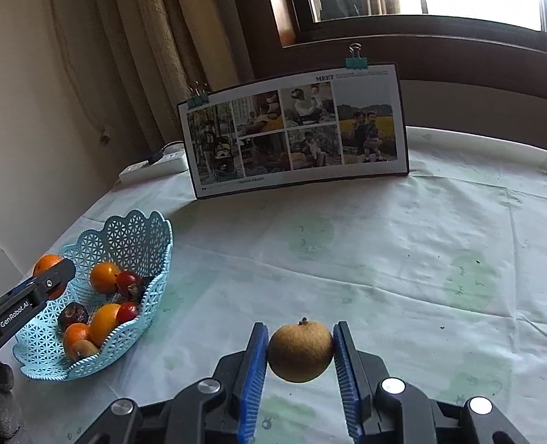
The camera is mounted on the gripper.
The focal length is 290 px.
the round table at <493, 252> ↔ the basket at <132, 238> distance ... 37.9cm
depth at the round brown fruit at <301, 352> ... 10.1cm
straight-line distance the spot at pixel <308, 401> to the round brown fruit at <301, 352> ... 8.2cm
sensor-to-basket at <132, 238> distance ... 31.9cm
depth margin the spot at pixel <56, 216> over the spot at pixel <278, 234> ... 40.8cm
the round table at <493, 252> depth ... 20.4cm
